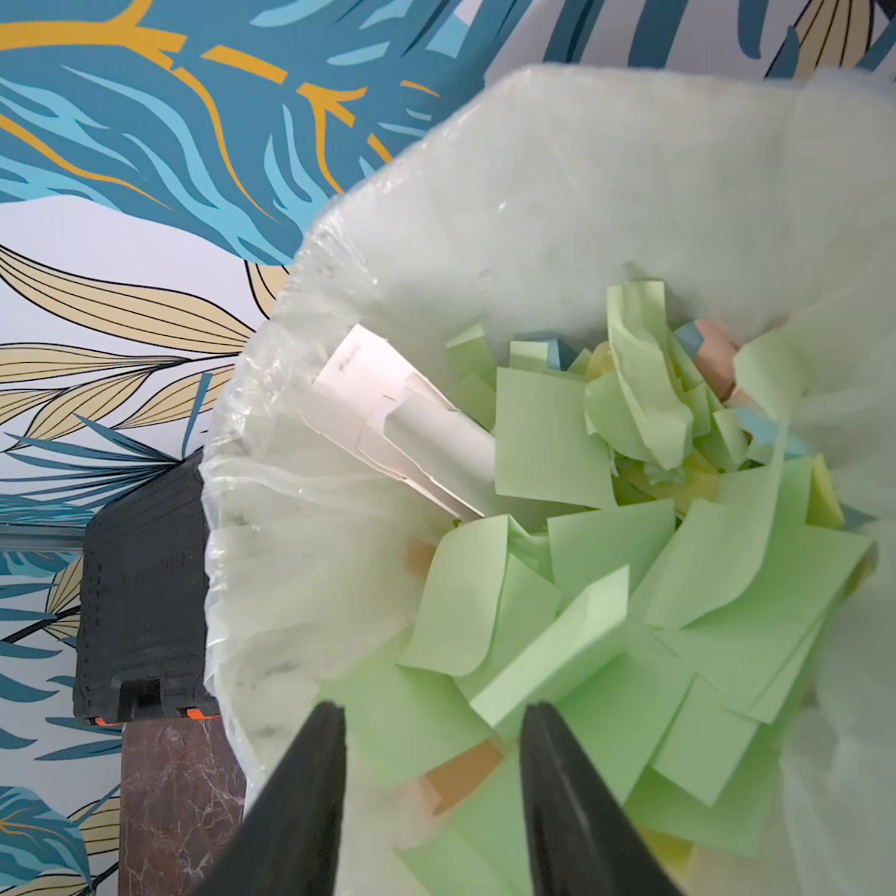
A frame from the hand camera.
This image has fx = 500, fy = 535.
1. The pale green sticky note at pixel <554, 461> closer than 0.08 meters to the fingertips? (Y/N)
N
